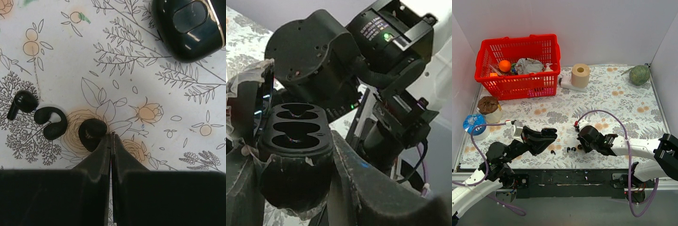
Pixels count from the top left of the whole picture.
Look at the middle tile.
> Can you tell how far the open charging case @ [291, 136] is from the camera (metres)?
0.12
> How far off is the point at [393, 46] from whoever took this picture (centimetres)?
32
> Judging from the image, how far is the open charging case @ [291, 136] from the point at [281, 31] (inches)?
7
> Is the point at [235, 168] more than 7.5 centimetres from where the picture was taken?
Yes.
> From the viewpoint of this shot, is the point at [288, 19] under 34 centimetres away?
No.
